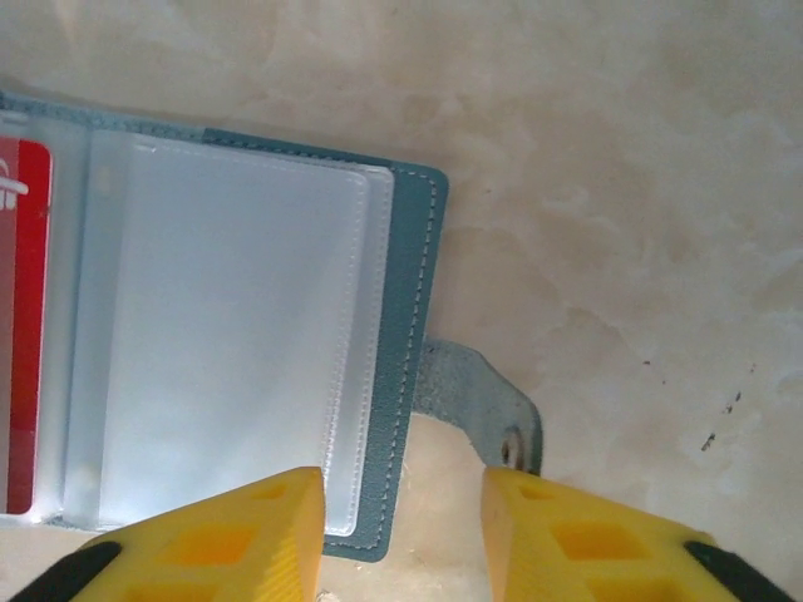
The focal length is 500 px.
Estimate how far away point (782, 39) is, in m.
0.13
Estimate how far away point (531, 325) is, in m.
0.14
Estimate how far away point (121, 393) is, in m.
0.11
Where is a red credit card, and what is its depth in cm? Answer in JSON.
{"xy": [26, 162], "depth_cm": 10.4}
